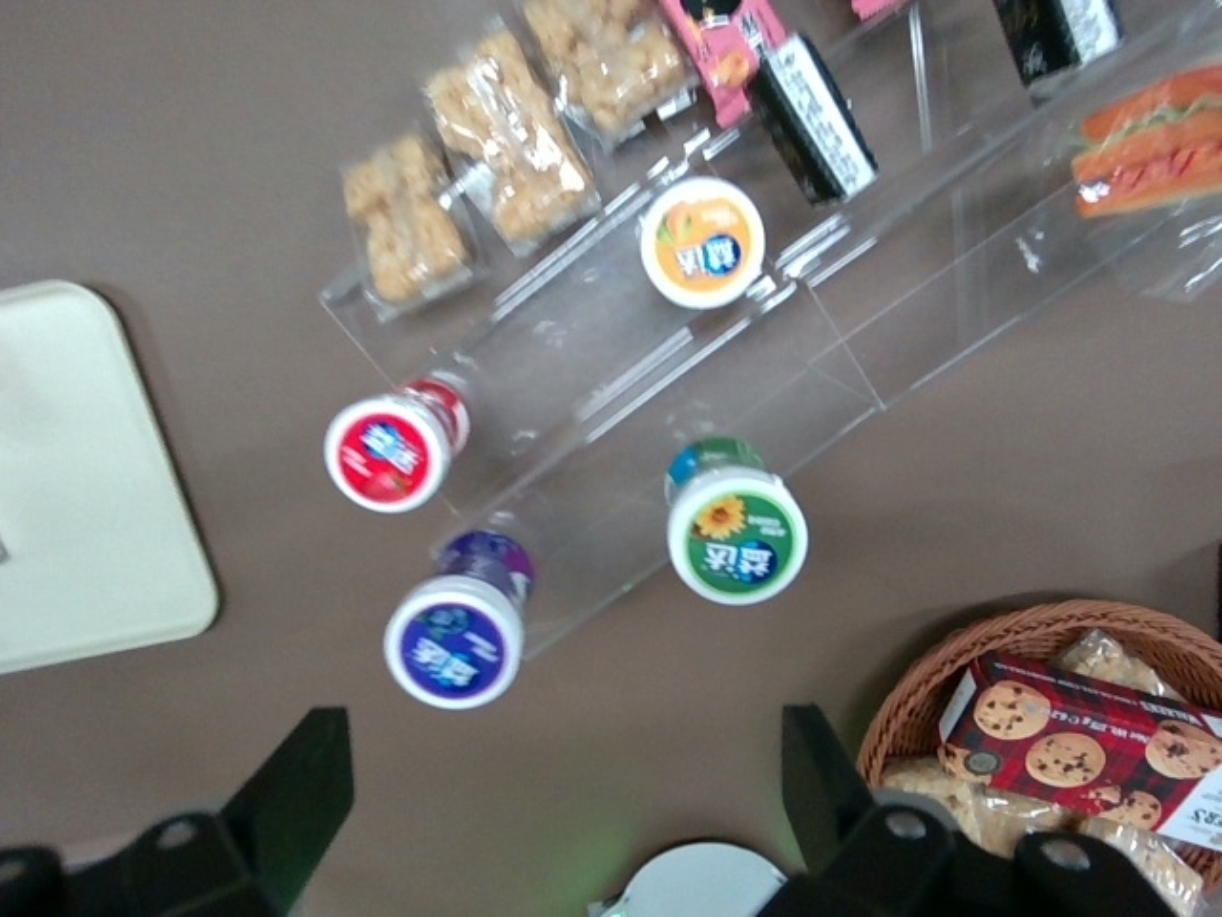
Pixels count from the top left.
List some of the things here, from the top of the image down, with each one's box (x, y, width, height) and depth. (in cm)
- black snack package: [748, 34, 130, 170]; 33.4 cm
- packaged sandwich: [1071, 65, 151, 153]; 29.8 cm
- white round lid: [640, 176, 126, 133]; 32.4 cm
- white plastic tray: [0, 281, 218, 391]; 53.9 cm
- white round lid: [325, 395, 128, 119]; 34.7 cm
- white round lid: [668, 466, 142, 140]; 29.2 cm
- white round lid: [384, 575, 141, 136]; 30.4 cm
- brown wicker basket: [857, 600, 365, 288]; 51.4 cm
- red cookie box: [939, 653, 283, 197]; 47.7 cm

